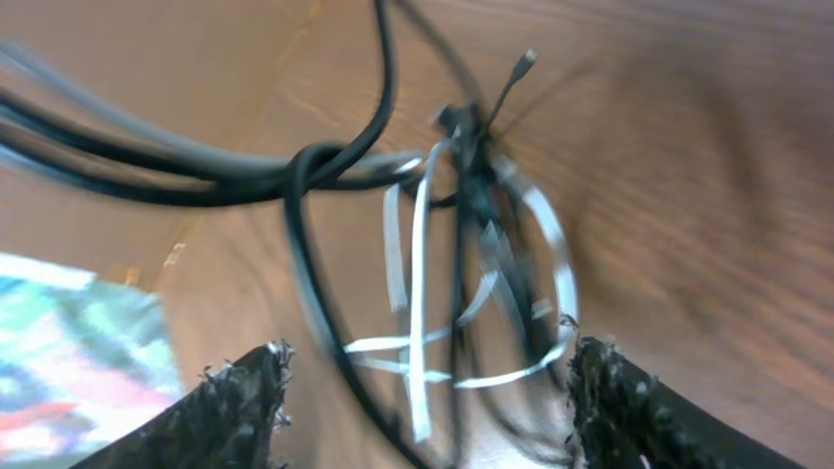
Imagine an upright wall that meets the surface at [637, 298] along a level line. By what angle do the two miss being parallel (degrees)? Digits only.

90

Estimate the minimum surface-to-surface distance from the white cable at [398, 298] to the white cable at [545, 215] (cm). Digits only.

11.8

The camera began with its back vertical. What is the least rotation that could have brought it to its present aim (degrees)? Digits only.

46

